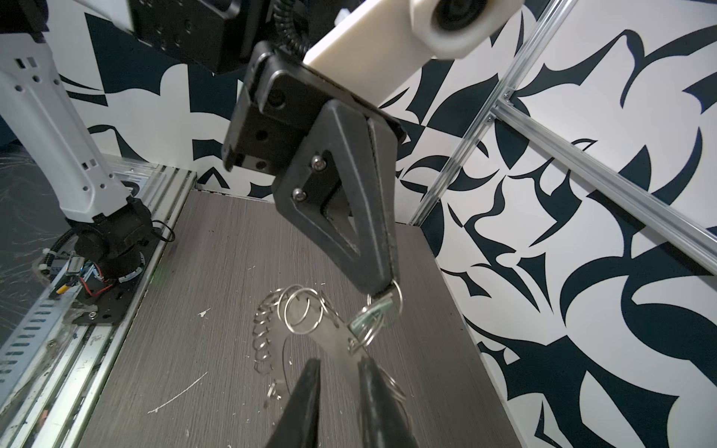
Question: How far into the scene is pixel (x=440, y=224), counting from the camera?
[A] 0.481 m [B] 0.835 m
Answer: [B]

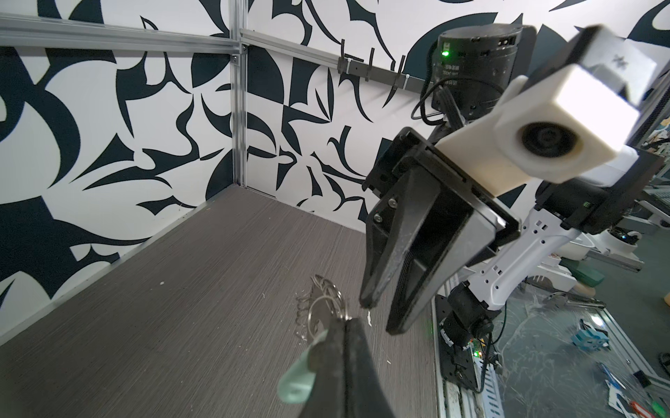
Question: How far into the scene is pixel (x=585, y=264), counting from the camera?
[A] 0.362 m [B] 0.165 m [C] 0.795 m [D] 1.748 m
Answer: [C]

